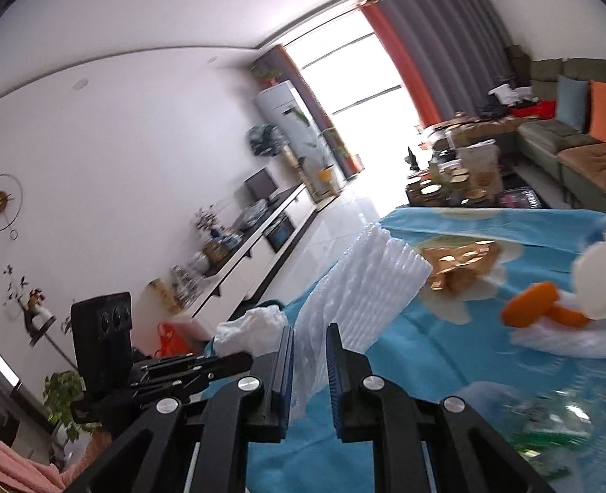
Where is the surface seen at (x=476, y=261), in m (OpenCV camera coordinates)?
(0.170, 0.011, 0.220)

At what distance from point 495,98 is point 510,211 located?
2.564 meters

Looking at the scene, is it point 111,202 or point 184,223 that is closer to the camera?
point 111,202

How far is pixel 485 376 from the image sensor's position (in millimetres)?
149

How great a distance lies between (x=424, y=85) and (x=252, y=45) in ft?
7.339

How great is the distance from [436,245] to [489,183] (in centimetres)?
78.6

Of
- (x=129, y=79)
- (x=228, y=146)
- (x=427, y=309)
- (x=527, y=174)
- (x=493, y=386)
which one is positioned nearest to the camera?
(x=493, y=386)

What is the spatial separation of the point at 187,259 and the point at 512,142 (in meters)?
2.791

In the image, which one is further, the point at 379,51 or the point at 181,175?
the point at 379,51

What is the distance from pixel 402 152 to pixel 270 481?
4.070m

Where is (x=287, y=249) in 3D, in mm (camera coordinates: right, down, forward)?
(-143, 32, 2489)

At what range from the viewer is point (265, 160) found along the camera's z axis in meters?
3.065

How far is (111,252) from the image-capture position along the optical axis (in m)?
1.488

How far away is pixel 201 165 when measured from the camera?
7.541 feet

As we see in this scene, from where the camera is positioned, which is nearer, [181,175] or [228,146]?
[181,175]

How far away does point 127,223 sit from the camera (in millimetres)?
1630

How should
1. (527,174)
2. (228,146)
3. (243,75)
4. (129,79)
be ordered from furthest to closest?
1. (243,75)
2. (228,146)
3. (129,79)
4. (527,174)

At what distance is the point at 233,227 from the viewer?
2.425 m

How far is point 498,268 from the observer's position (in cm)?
22.6

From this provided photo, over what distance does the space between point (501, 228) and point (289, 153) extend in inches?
120.23

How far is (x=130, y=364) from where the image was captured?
21.1cm

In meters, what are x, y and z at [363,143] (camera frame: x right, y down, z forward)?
(0.895, -1.556, 3.717)

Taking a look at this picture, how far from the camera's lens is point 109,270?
4.762ft
